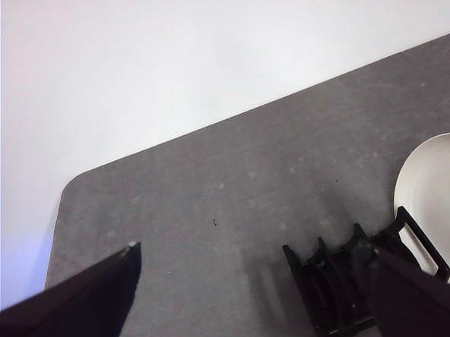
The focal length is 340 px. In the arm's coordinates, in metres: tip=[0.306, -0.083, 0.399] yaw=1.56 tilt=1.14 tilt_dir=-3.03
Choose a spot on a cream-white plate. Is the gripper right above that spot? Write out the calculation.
Cream-white plate: at (445, 198)
Spot straight below the gripper: below the image
Error right in the image ≈ 0.193 m
Error up in the image ≈ 0.231 m
Image right, in the arm's axes = (cos(yaw), sin(yaw)) = (cos(1.56), sin(1.56)) = (0.011, 1.000)
Image up, in the arm's axes = (-sin(yaw), cos(yaw)) = (-1.000, 0.011)
Move = error right × image right + error up × image up = 0.193 × (0.011, 1.000) + 0.231 × (-1.000, 0.011) = (-0.229, 0.196) m
Target = tip + move = (0.306, -0.083) + (-0.229, 0.196) = (0.077, 0.113) m
Length of the move = √((-0.229)² + 0.196²) = 0.301 m
Lined up (within 0.02 m)? 0.301 ≥ 0.02, so no
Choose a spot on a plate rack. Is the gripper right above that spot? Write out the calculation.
Plate rack: at (334, 296)
Spot straight below the gripper: below the image
Error right in the image ≈ 0.025 m
Error up in the image ≈ 0.143 m
Image right, in the arm's axes = (cos(yaw), sin(yaw)) = (cos(1.56), sin(1.56)) = (0.011, 1.000)
Image up, in the arm's axes = (-sin(yaw), cos(yaw)) = (-1.000, 0.011)
Move = error right × image right + error up × image up = 0.025 × (0.011, 1.000) + 0.143 × (-1.000, 0.011) = (-0.143, 0.027) m
Target = tip + move = (0.306, -0.083) + (-0.143, 0.027) = (0.163, -0.056) m
Length of the move = √((-0.143)² + 0.027²) = 0.146 m
Lined up (within 0.02 m)? 0.146 ≥ 0.02, so no
